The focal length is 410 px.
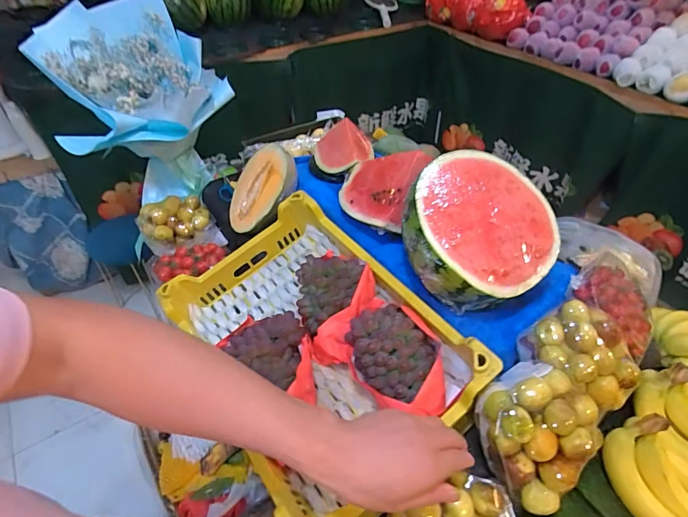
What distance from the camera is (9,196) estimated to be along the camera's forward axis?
1.74 meters

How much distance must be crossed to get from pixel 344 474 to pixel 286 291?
1.363ft

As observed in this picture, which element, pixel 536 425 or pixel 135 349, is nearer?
pixel 135 349

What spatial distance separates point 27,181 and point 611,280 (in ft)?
6.76

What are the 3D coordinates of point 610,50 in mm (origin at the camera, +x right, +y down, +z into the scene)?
(986, -769, 1506)

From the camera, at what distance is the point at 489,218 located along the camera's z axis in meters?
0.56

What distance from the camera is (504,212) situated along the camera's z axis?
1.896 feet

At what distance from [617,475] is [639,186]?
1384mm

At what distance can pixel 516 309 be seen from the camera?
24.05 inches

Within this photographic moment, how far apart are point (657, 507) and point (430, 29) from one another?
203.6 cm

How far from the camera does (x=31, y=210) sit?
5.907 ft

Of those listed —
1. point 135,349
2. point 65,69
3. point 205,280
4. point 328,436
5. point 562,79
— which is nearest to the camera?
point 135,349

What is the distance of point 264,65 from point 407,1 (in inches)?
40.79

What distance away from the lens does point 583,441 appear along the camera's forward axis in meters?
0.44

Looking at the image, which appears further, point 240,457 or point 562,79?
point 562,79

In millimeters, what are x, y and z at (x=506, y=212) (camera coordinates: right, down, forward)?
(232, -64, 578)

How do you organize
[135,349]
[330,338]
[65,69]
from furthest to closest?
[65,69] > [330,338] > [135,349]

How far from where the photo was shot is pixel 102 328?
0.31m

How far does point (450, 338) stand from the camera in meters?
0.53

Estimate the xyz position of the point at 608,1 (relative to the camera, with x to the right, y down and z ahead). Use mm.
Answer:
(1028, -996, 1583)

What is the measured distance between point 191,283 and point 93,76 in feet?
1.62

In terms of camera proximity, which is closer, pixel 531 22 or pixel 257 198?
pixel 257 198

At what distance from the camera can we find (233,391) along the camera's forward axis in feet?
1.07
